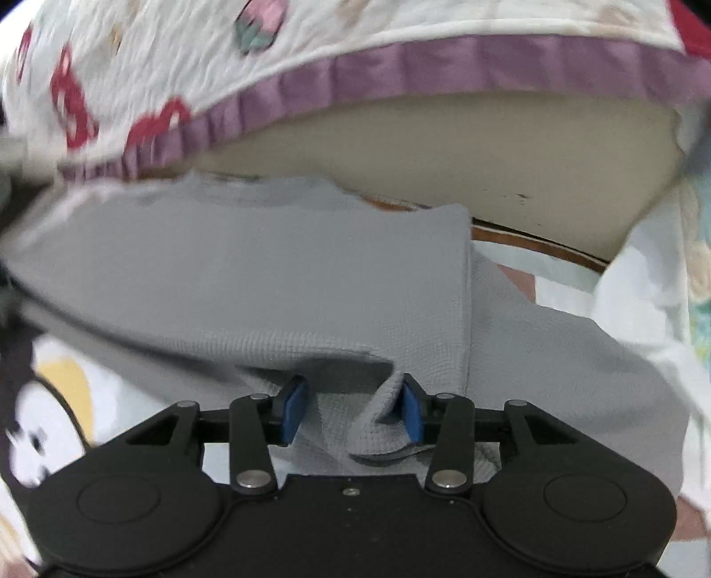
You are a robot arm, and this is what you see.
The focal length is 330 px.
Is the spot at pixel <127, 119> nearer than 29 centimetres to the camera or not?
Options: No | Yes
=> No
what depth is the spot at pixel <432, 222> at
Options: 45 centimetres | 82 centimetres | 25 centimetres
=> 25 centimetres
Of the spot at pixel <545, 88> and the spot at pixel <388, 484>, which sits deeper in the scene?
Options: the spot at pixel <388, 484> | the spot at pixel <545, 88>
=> the spot at pixel <545, 88>
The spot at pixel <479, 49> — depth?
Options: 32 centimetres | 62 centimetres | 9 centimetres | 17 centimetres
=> 17 centimetres
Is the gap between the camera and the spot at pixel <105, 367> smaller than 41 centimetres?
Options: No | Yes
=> Yes
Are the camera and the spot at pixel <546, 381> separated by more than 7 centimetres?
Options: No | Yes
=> Yes
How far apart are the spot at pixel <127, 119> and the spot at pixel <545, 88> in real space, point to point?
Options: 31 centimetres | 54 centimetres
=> 54 centimetres
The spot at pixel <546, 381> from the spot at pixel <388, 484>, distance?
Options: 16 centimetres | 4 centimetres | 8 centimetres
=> 16 centimetres
